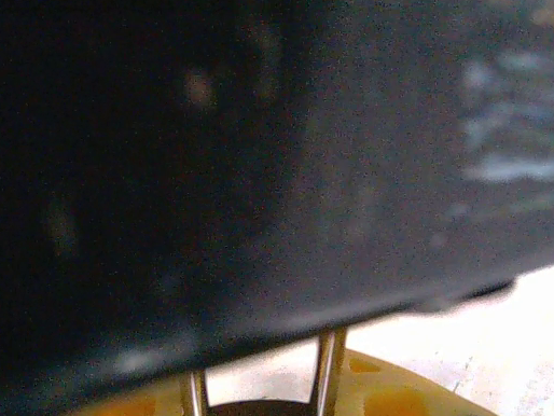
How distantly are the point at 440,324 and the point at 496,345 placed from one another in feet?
0.198

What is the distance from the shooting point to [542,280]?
0.235m

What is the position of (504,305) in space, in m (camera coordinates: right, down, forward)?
(0.114, 0.049, 0.217)

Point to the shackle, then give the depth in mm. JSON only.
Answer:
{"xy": [324, 373], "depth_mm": 75}

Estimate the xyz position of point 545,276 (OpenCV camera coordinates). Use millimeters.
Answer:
(146, 37, 236)

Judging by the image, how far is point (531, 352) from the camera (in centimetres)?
25.2

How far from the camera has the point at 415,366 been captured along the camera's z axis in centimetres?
18.4

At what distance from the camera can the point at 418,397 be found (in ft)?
0.223

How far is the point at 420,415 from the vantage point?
0.211ft

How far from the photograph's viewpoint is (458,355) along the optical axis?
0.203 meters

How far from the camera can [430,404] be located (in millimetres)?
66

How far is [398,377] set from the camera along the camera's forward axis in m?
0.075
